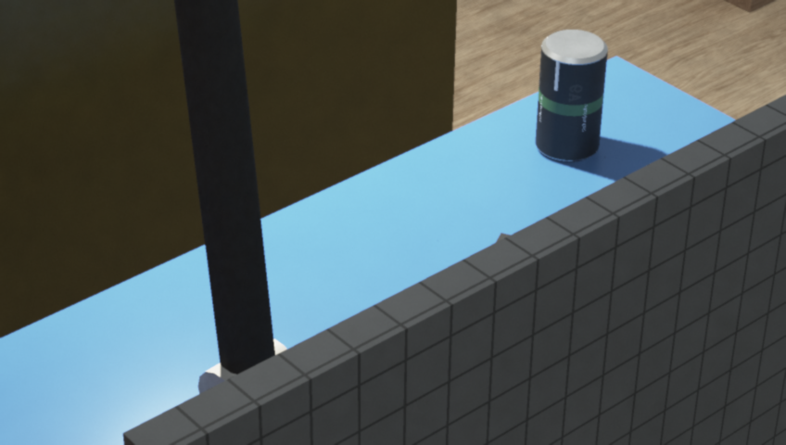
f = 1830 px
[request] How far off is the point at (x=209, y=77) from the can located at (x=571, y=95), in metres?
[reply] 0.6m
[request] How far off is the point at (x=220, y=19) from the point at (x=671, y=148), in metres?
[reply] 0.8m
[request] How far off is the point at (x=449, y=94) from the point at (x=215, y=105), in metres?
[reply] 1.1m
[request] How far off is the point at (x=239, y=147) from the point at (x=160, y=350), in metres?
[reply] 0.4m
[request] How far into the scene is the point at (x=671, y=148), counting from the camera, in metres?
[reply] 1.9m
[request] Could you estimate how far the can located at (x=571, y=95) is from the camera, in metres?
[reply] 1.8m
